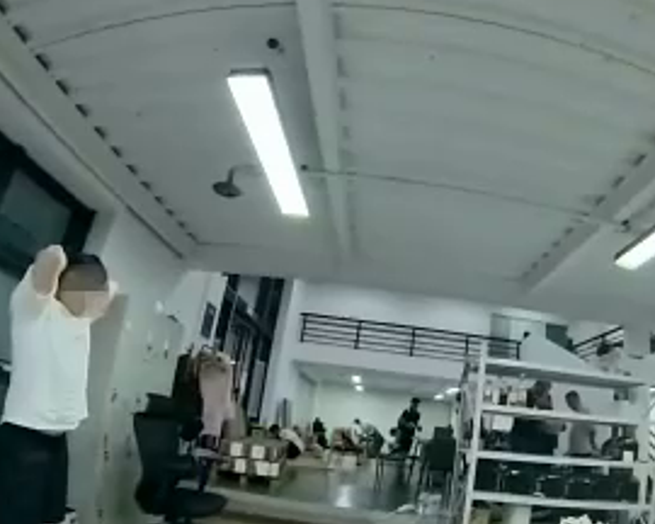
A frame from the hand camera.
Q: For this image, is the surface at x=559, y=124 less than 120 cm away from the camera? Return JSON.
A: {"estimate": false}
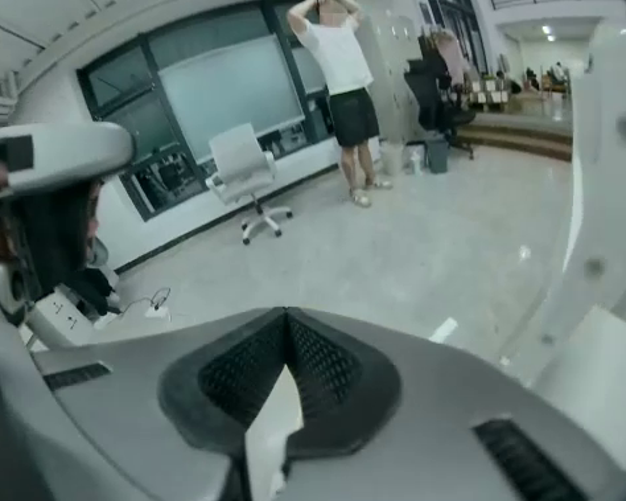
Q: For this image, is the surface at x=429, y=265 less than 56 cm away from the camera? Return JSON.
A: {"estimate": false}
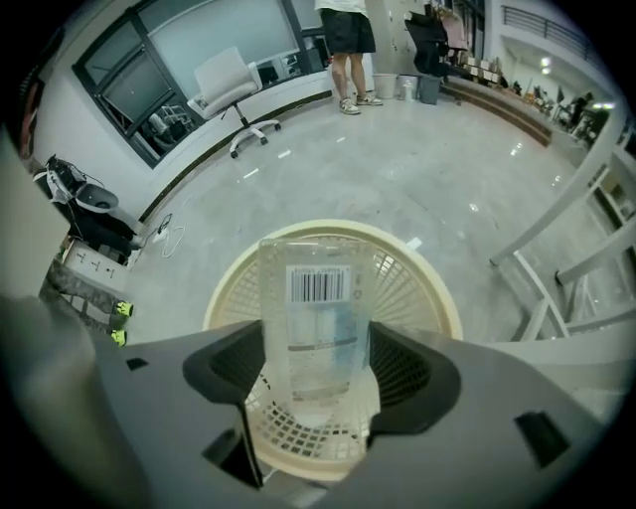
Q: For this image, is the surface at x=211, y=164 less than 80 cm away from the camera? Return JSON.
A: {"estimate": false}
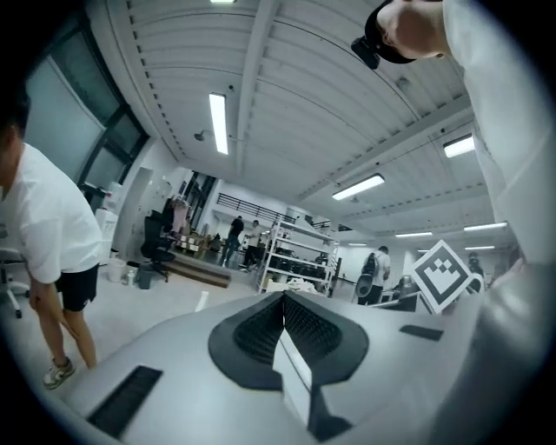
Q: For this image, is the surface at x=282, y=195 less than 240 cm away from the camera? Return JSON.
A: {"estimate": false}
